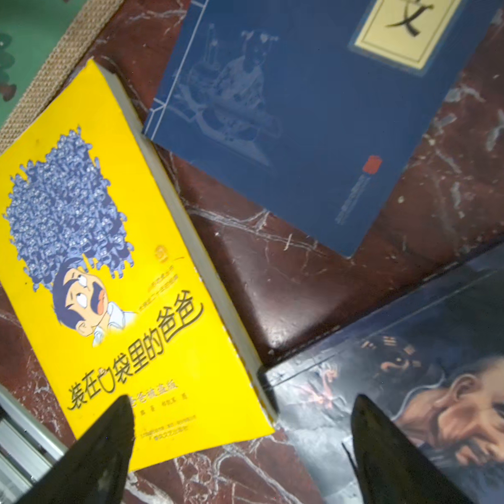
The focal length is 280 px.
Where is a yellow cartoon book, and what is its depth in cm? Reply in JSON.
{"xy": [115, 271], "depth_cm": 17.2}
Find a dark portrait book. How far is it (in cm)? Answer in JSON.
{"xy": [477, 393], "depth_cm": 13.0}
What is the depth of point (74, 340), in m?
0.189
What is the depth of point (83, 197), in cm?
17.2
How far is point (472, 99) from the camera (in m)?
0.127
